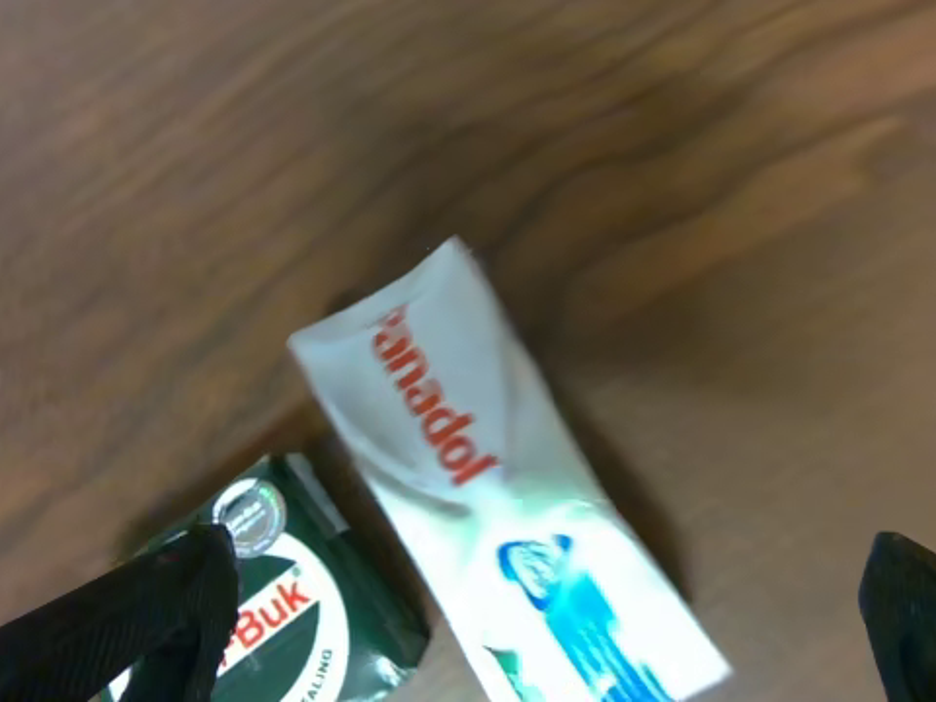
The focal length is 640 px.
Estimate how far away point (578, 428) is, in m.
0.176
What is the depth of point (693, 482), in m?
0.175
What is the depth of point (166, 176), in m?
0.185
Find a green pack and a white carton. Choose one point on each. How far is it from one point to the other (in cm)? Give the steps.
Green pack: pixel (301, 605), depth ≈ 14.4 cm
White carton: pixel (465, 507), depth ≈ 14.1 cm
Difference in the image plane ≈ 4.5 cm
Depth difference = 14.4 - 14.1 = 0.3 cm
Straight-line distance = √(difference in the image plane² + depth difference²) = √(4.5² + 0.3²) = 4.5 cm
